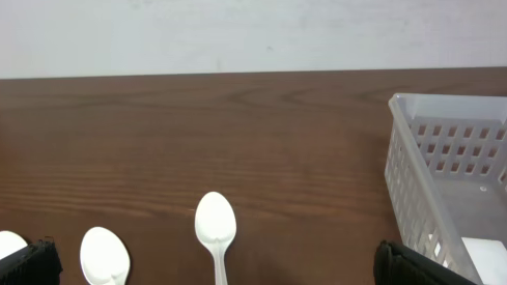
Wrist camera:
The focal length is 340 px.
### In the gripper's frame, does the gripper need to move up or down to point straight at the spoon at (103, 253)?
down

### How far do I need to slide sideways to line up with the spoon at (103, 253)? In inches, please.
left 3.7 inches

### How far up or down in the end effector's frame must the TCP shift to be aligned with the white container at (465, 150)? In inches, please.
down 3.4 inches

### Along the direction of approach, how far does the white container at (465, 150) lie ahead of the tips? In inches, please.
9.1 inches

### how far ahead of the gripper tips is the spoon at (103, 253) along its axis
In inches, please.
5.8 inches

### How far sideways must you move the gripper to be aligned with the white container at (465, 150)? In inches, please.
right 10.1 inches

